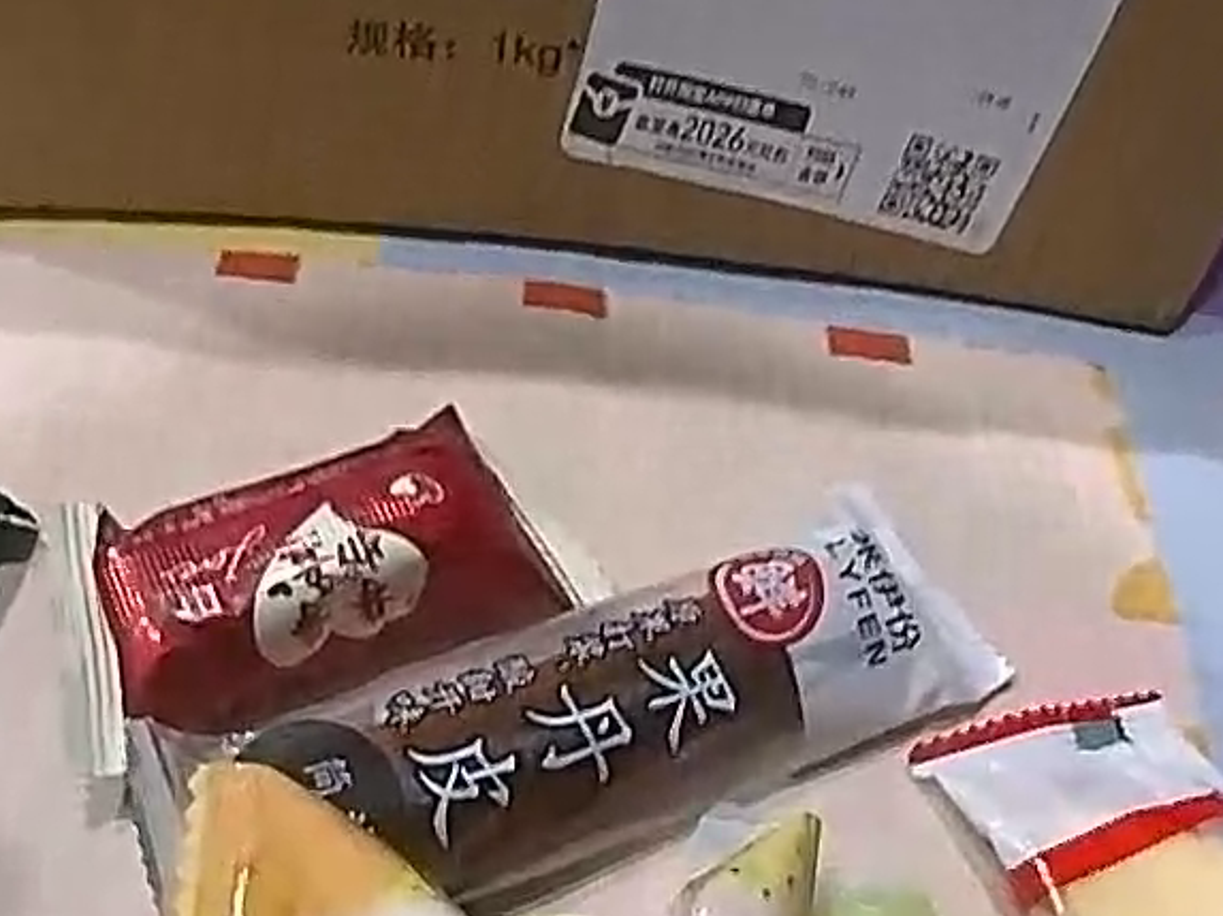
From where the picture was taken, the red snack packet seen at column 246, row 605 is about 144 mm away.
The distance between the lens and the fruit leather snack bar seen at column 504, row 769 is 135 mm.
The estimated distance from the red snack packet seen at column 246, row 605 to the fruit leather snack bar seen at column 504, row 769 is 34 mm.
